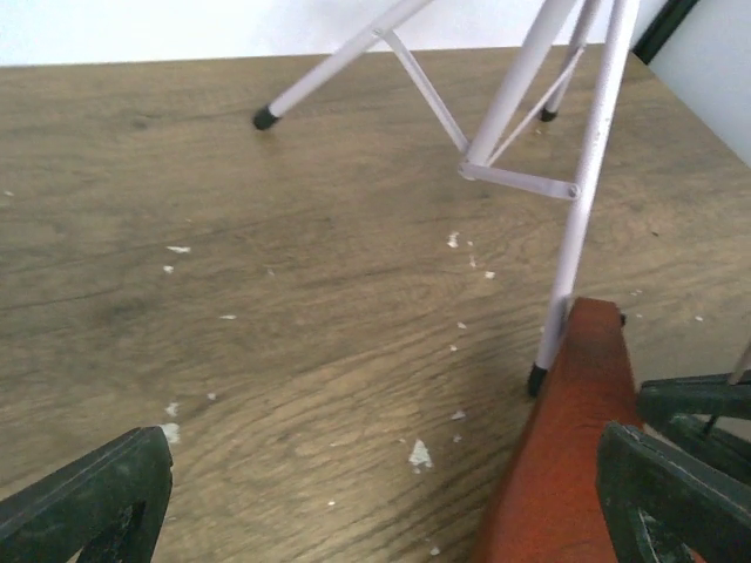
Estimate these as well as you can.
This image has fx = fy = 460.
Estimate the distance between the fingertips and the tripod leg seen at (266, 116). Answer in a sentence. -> The Euclidean distance from the gripper fingertips to the tripod leg seen at (266, 116) is 0.400 metres.
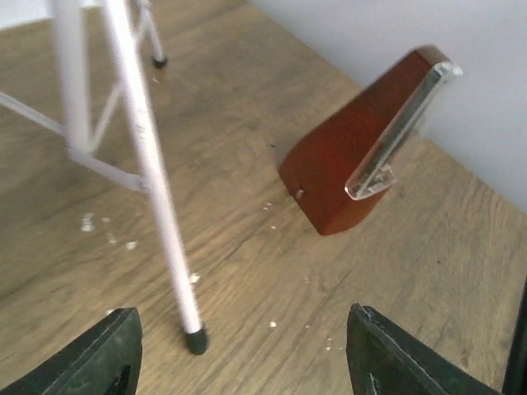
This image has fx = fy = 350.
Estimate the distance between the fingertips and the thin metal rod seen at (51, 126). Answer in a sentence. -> The Euclidean distance from the gripper fingertips to the thin metal rod seen at (51, 126) is 0.293 metres.
